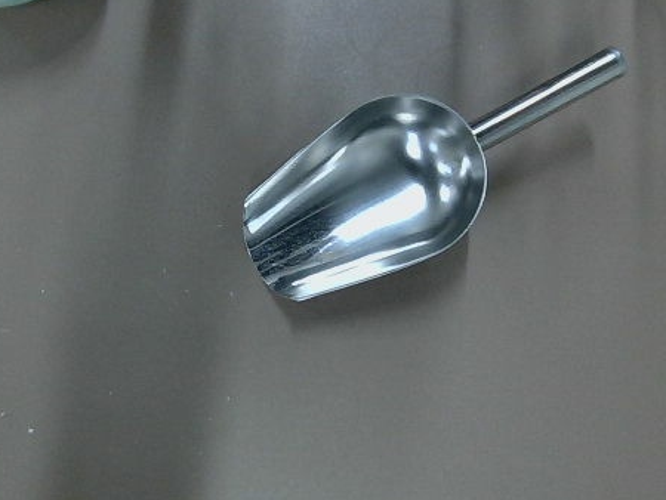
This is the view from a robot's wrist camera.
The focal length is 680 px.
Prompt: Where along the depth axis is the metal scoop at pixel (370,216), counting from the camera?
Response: 403 millimeters.

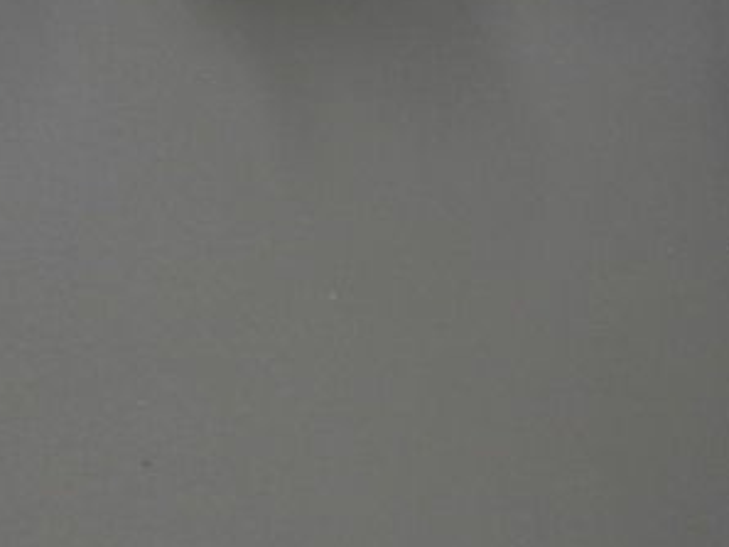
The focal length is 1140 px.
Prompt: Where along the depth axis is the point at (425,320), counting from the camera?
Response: 405 millimeters.

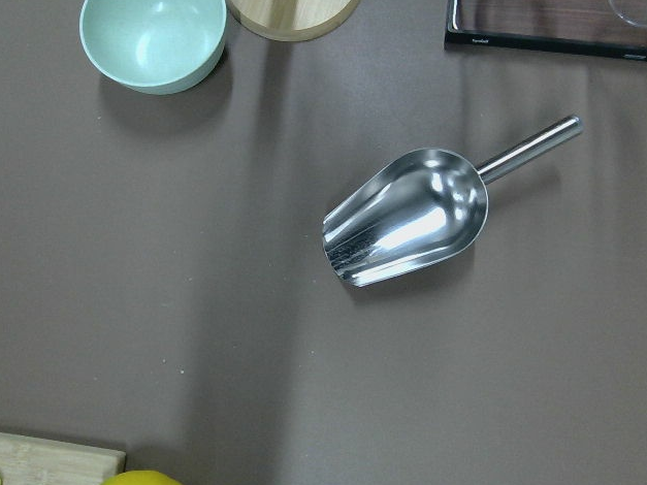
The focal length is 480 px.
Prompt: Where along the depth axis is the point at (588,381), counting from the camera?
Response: 410 millimeters.

